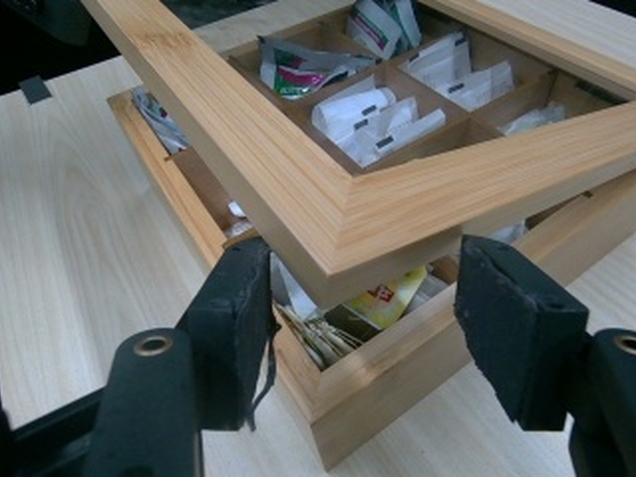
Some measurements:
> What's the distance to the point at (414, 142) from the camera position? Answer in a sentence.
The point at (414, 142) sits 21.0 centimetres from the camera.
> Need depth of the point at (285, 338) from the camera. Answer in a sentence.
The camera is separated from the point at (285, 338) by 15.1 centimetres.
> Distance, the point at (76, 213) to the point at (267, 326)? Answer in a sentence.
The direct distance between the point at (76, 213) and the point at (267, 326) works out to 27.0 centimetres.
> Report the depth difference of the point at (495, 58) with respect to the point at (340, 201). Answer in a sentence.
The depth gap between the point at (340, 201) and the farther point at (495, 58) is 16.7 centimetres.
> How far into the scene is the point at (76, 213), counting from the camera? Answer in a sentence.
The point at (76, 213) has a depth from the camera of 30.6 centimetres.
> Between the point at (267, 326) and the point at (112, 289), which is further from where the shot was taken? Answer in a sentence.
Of the point at (112, 289) and the point at (267, 326), the one with the larger depth is the point at (112, 289).
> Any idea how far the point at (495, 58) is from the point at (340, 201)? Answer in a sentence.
The segment joining the point at (495, 58) and the point at (340, 201) has a length of 22.3 centimetres.
